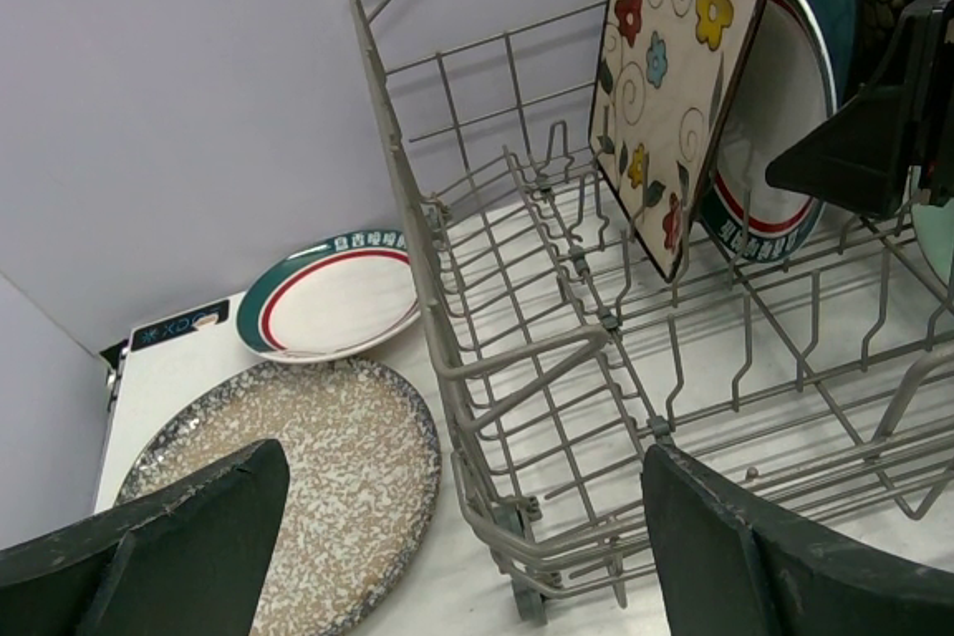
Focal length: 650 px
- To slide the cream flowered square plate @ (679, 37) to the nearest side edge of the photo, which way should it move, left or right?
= right
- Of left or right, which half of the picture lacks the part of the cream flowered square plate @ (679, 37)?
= left
